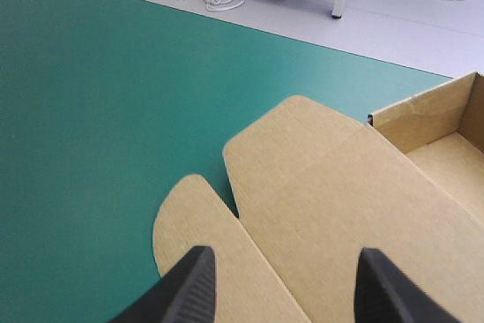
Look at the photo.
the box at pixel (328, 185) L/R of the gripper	right
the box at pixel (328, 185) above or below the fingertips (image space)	above
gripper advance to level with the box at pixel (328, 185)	34.9 cm
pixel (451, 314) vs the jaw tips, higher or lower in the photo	lower
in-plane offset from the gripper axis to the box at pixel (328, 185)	5.1 cm right, 12.5 cm down
